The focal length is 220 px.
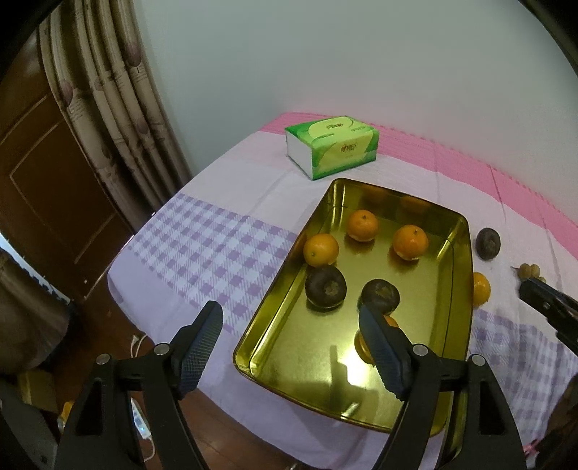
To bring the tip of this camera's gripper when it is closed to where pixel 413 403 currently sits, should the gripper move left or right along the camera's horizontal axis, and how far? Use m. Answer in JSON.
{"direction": "right", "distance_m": 0.037}

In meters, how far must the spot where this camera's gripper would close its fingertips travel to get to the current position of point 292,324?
0.085

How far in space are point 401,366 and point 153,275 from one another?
29.8cm

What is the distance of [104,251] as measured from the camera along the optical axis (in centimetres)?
89.4

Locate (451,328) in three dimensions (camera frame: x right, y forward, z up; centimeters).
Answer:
(16.0, 16.6, -8.3)

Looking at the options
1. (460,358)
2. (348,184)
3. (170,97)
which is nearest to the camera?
(460,358)

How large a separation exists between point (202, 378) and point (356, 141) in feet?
1.237

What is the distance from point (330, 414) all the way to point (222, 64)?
2.645 ft

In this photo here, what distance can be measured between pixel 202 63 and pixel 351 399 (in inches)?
35.10

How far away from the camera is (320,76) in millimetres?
426

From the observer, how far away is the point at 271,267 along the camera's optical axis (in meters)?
0.245

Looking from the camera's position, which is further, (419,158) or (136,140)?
(136,140)

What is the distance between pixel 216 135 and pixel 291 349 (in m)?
0.831

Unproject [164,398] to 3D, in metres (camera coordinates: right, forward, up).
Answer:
(-0.039, 0.048, -0.047)

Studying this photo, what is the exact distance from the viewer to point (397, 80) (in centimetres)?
34.4

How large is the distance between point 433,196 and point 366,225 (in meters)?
0.160

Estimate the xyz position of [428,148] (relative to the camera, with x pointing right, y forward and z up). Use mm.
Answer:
(301, 383, 211)

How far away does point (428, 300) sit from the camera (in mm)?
199

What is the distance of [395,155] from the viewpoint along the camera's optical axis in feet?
1.207

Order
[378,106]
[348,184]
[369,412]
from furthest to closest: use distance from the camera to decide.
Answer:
1. [378,106]
2. [348,184]
3. [369,412]

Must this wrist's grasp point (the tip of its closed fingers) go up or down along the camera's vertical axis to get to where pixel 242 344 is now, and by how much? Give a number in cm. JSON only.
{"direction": "down", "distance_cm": 4.0}

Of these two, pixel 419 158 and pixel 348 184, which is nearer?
pixel 348 184

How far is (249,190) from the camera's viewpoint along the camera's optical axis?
338 millimetres

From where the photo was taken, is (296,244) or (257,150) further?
(257,150)

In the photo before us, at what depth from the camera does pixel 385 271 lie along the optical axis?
0.748ft

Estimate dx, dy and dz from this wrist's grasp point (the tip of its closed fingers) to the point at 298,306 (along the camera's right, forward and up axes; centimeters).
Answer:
(0.9, 8.5, -2.6)

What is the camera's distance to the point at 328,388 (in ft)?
0.538
